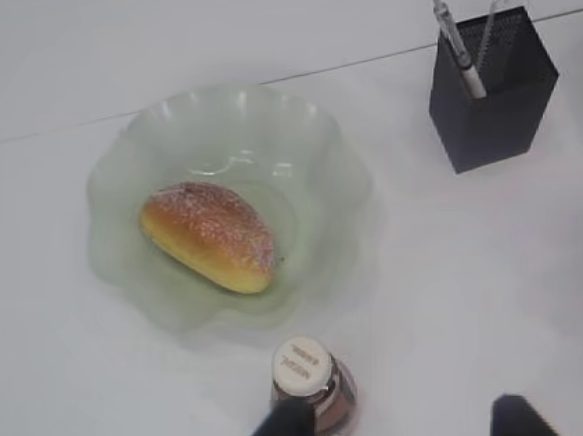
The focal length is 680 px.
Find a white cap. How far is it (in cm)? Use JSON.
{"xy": [301, 361], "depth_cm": 36.8}
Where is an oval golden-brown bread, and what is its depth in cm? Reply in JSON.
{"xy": [200, 223], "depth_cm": 50.9}
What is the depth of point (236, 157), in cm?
59.3
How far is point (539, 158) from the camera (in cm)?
61.5
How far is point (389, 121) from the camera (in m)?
0.63
